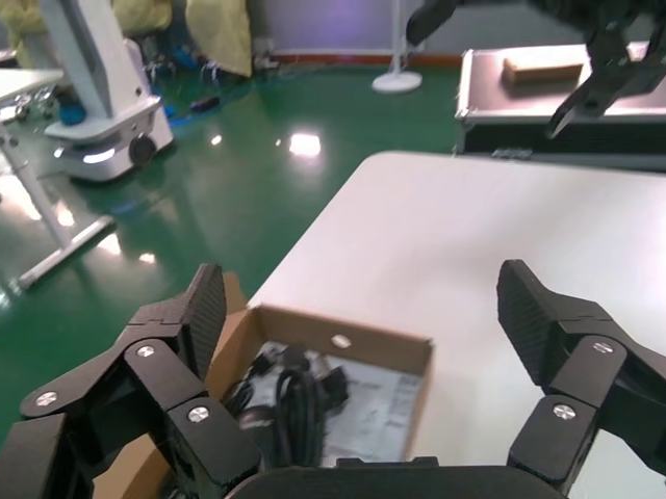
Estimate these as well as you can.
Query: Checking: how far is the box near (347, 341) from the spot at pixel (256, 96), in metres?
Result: 2.987
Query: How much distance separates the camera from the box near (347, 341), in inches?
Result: 16.9
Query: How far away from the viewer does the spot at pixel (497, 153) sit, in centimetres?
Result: 152.1
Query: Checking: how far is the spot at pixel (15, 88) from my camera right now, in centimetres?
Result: 146.6
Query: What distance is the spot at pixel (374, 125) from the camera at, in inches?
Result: 106.0
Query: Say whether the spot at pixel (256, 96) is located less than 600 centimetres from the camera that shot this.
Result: Yes.
